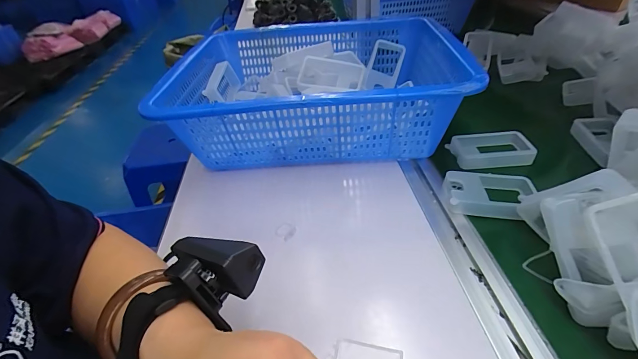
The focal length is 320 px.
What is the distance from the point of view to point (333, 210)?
46.2 centimetres

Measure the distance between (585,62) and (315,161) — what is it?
580 millimetres

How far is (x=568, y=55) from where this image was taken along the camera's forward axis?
1.970 feet

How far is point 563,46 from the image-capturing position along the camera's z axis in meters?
0.59

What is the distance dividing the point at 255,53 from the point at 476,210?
1.516ft

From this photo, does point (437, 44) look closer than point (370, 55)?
Yes

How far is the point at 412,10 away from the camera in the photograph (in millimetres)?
752

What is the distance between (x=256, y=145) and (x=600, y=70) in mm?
550

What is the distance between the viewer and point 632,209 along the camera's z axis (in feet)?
0.78

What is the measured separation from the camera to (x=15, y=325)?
0.16 m

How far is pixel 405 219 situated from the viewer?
1.404ft

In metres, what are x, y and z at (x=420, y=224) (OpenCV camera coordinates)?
(0.134, 0.059, 0.419)

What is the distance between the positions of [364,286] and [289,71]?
1.217ft

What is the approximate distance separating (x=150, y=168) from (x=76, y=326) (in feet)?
2.89

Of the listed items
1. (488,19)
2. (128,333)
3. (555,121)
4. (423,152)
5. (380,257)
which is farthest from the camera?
(488,19)

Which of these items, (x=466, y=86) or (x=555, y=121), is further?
(x=555, y=121)

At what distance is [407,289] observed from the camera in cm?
44.0

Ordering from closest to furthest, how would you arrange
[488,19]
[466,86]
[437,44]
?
[466,86]
[437,44]
[488,19]

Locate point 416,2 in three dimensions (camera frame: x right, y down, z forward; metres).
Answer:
(0.226, -0.407, 0.729)

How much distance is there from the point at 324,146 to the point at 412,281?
0.22m

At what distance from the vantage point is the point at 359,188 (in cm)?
43.4

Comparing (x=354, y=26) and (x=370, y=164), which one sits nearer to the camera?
(x=370, y=164)

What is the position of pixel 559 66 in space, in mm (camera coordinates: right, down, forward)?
(475, -223, 629)
